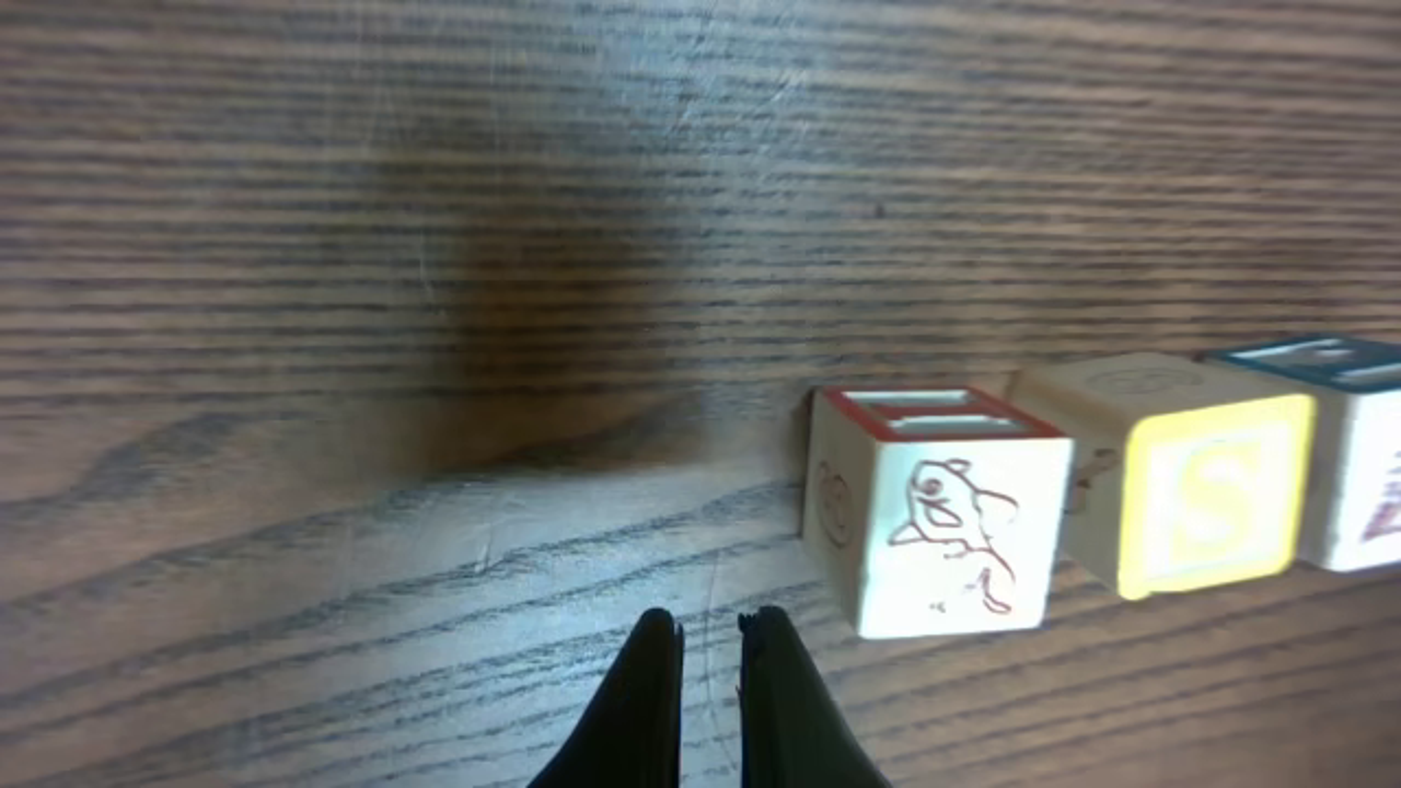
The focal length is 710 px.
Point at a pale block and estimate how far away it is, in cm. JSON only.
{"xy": [935, 467], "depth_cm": 9.7}
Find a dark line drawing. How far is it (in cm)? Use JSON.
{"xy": [951, 517], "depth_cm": 9.9}
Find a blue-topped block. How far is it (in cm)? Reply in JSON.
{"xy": [1340, 368], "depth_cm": 11.7}
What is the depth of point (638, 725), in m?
0.064
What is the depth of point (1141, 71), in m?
0.117
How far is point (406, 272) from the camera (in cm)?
10.7
